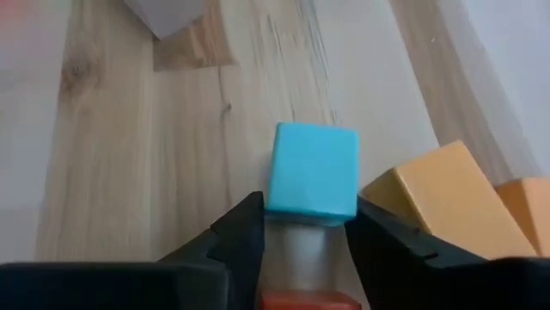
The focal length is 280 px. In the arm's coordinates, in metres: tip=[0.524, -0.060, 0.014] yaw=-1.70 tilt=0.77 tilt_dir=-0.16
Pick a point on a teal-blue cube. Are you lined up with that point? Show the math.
Teal-blue cube: pixel (315, 149)
Where the gripper would land if it went straight down: (306, 204)
Gap right in the picture ~ 0.001 m
Gap up in the picture ~ 0.014 m
Picture right, in the arm's axes = (cos(yaw), sin(yaw)) = (cos(-1.70), sin(-1.70)) = (-0.129, -0.992)
Picture up, in the arm's axes = (-sin(yaw), cos(yaw)) = (0.992, -0.129)
Move = gap right * picture right + gap up * picture up = 0.001 * (-0.129, -0.992) + 0.014 * (0.992, -0.129) = (0.014, -0.003) m
Goal = tip + move = (0.524, -0.060) + (0.014, -0.003) = (0.538, -0.063) m
Length of the move = sqrt(0.014**2 + (-0.003)**2) = 0.014 m
Lined up (within 0.02 m)? 0.014 < 0.02, so yes
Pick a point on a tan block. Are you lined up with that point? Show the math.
Tan block: pixel (434, 190)
Where the gripper would land if it went straight down: (306, 204)
Gap right in the picture ~ 0.040 m
Gap up in the picture ~ 0.000 m
Picture right, in the arm's axes = (cos(yaw), sin(yaw)) = (cos(-1.70), sin(-1.70)) = (-0.129, -0.992)
Picture up, in the arm's axes = (-sin(yaw), cos(yaw)) = (0.992, -0.129)
Move = gap right * picture right + gap up * picture up = 0.040 * (-0.129, -0.992) + 0.000 * (0.992, -0.129) = (-0.005, -0.040) m
Goal = tip + move = (0.524, -0.060) + (-0.005, -0.040) = (0.519, -0.100) m
Length of the move = sqrt((-0.005)**2 + (-0.040)**2) = 0.040 m
Lined up (within 0.02 m)? 0.040 >= 0.02, so no
